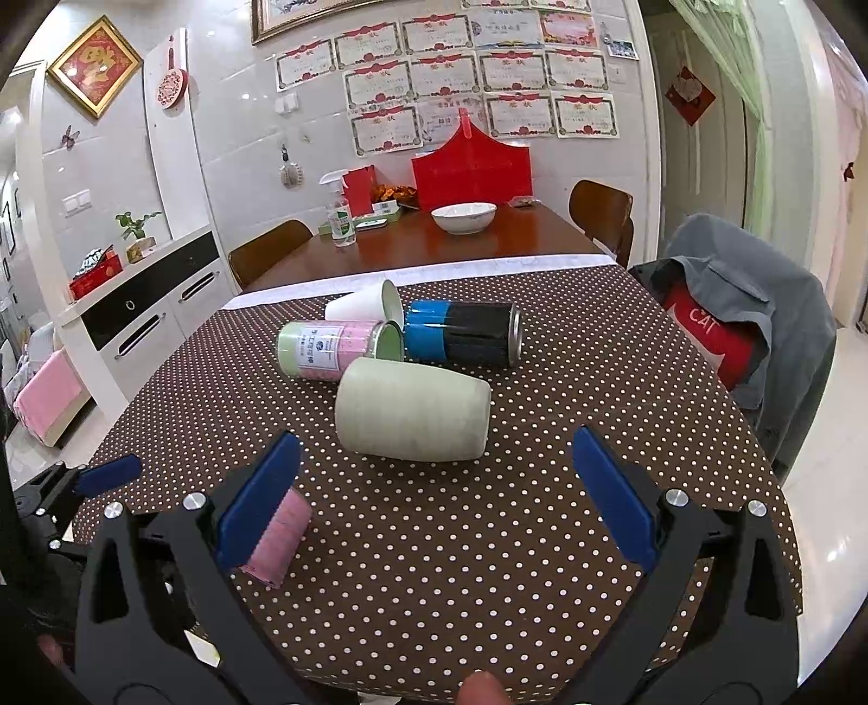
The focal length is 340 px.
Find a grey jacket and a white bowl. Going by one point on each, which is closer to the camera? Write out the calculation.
Grey jacket: at (719, 275), depth: about 47.5 cm
White bowl: at (462, 218), depth: about 76.2 cm
Comparison: 47.5 < 76.2
Answer: grey jacket
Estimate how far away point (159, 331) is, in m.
1.035
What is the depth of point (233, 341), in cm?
49.4
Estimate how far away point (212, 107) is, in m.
1.054
